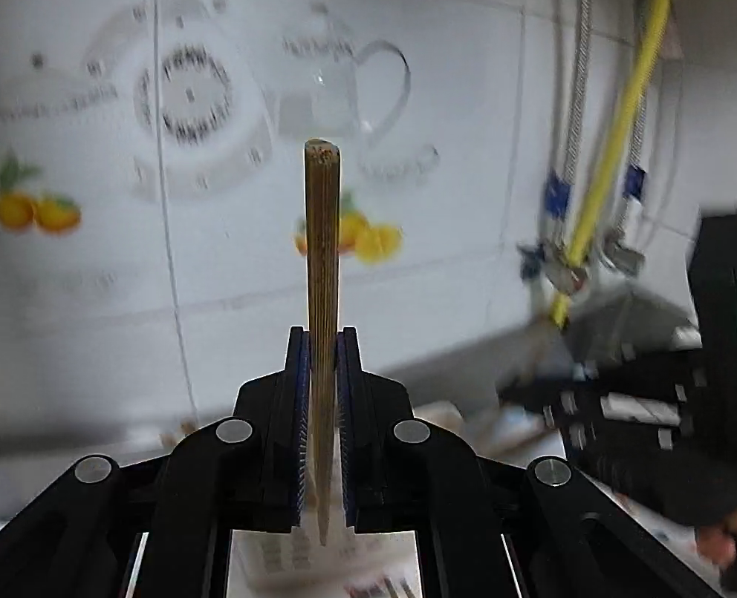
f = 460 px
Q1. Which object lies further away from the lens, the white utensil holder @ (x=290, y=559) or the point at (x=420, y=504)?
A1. The white utensil holder @ (x=290, y=559), by depth.

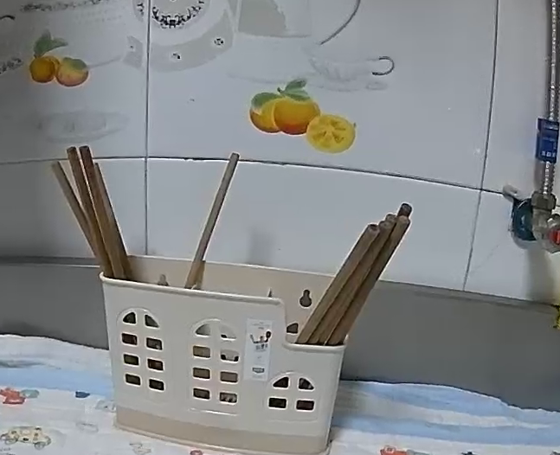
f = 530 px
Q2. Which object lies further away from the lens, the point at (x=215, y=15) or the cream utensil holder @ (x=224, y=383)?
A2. The point at (x=215, y=15), by depth.

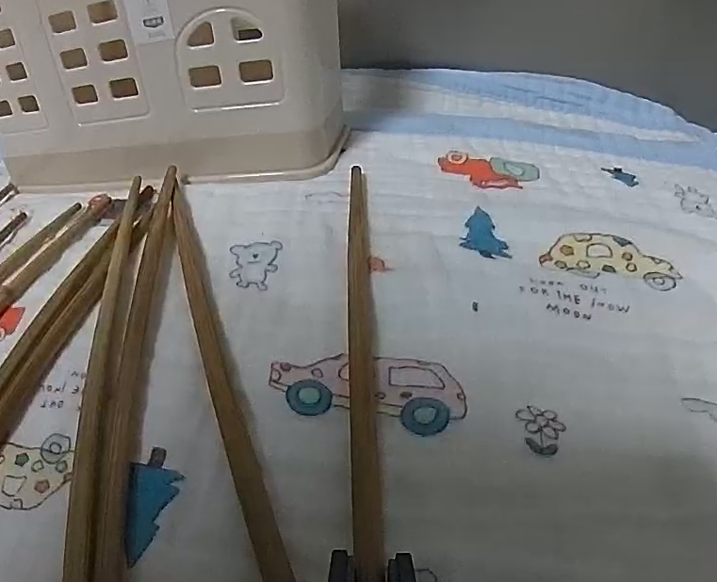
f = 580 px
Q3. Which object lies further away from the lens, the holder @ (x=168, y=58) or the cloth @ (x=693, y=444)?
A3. The holder, by depth.

